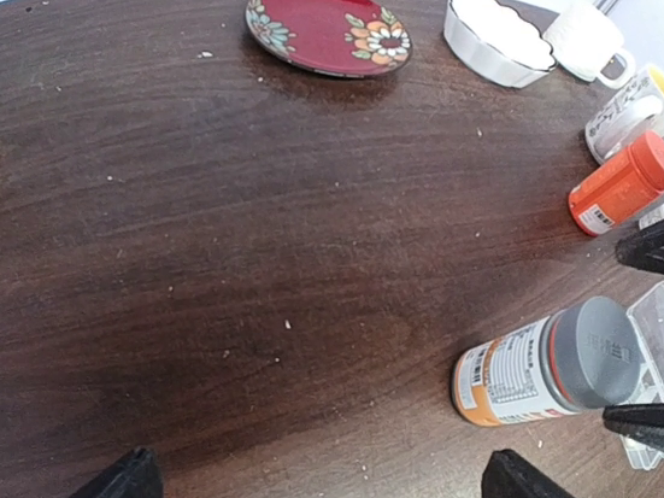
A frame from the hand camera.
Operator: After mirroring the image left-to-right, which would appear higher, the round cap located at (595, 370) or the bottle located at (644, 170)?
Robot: the bottle
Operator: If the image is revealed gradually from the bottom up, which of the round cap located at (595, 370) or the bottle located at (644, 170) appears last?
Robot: the bottle
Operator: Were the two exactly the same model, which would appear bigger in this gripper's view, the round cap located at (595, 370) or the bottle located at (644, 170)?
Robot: the round cap
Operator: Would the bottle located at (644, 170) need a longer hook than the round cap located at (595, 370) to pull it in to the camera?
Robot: yes
